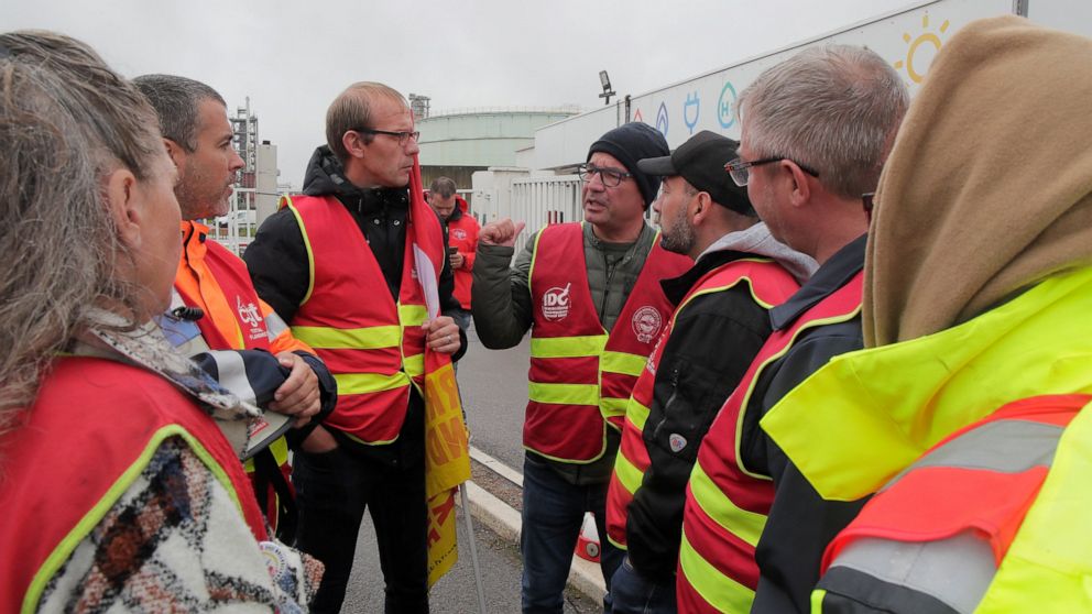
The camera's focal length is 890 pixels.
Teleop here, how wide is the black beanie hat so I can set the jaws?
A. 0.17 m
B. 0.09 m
A.
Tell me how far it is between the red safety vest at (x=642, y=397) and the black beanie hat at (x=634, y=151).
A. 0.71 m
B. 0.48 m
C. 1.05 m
A.
